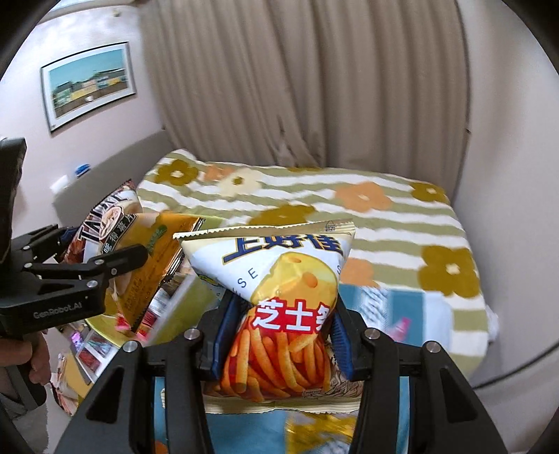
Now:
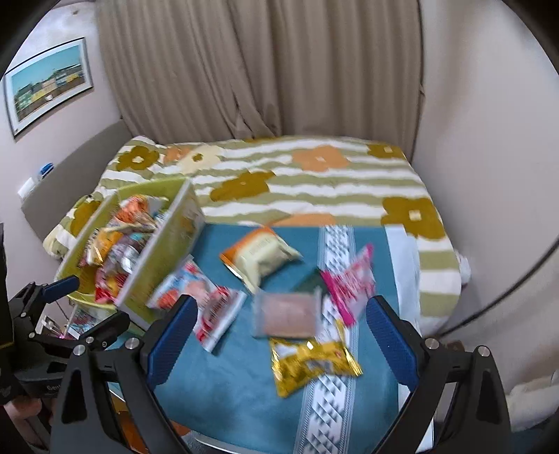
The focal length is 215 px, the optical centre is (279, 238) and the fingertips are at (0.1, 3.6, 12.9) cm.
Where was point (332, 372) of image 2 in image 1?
[342, 441]
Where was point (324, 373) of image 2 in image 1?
[334, 440]
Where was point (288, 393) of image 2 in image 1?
[295, 453]
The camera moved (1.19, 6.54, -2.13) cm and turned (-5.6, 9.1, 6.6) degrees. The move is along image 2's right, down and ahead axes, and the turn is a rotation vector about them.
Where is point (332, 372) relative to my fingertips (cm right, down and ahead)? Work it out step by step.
Same point in image 1: (342, 441)
Lens distortion: too large to triangulate
Estimated depth ≈ 24.0 cm
Right of the camera ≈ 7.0 cm
Down from the camera ≈ 17.9 cm
Offset = (right, down, depth) − fingertips = (7.0, 17.9, 24.0) − (0.1, 3.6, 12.9) = (6.9, 14.3, 11.1) cm
Between the fingers? no
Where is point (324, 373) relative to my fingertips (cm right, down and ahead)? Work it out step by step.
Same point in image 1: (334, 440)
Lens distortion: too large to triangulate
Estimated depth ≈ 24.5 cm
Right of the camera ≈ 6.1 cm
Down from the camera ≈ 18.3 cm
Offset = (right, down, depth) − fingertips = (6.1, 18.3, 24.5) − (0.1, 3.6, 12.9) = (6.0, 14.7, 11.6) cm
Between the fingers? no
